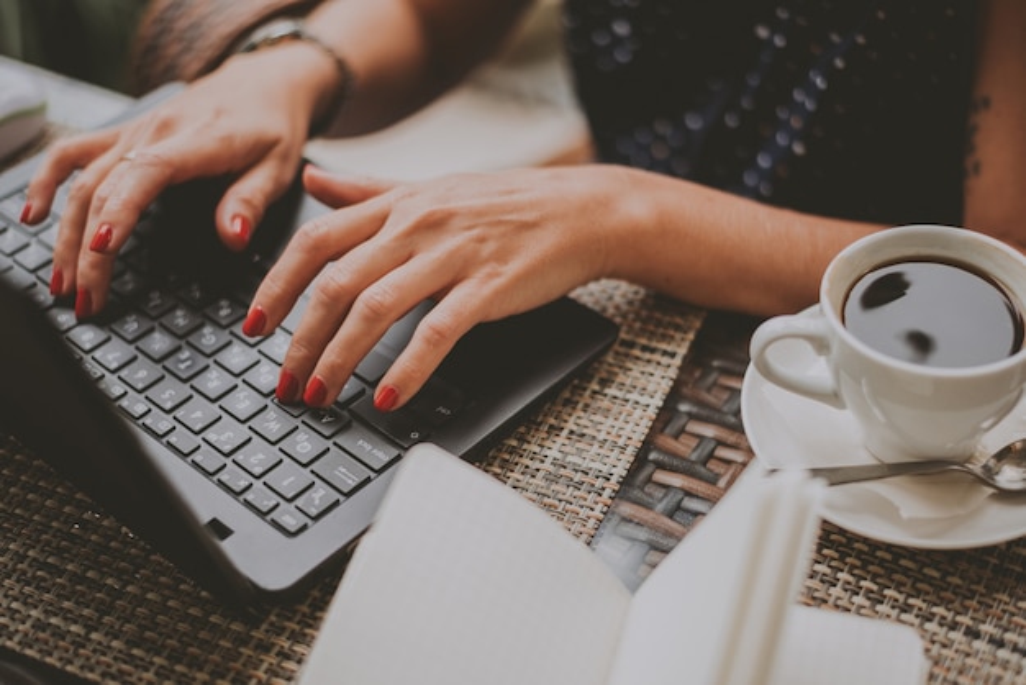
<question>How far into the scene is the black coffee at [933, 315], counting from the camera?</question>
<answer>612 millimetres, roughly.</answer>
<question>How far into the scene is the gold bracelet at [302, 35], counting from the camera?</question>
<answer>851 millimetres, roughly.</answer>
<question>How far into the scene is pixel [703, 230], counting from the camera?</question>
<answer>714 millimetres, roughly.</answer>
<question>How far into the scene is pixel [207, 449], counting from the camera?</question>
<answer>637 millimetres, roughly.</answer>
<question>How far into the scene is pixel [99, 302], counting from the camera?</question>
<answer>702 millimetres, roughly.</answer>
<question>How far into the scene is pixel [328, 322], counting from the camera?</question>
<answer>669 millimetres, roughly.</answer>
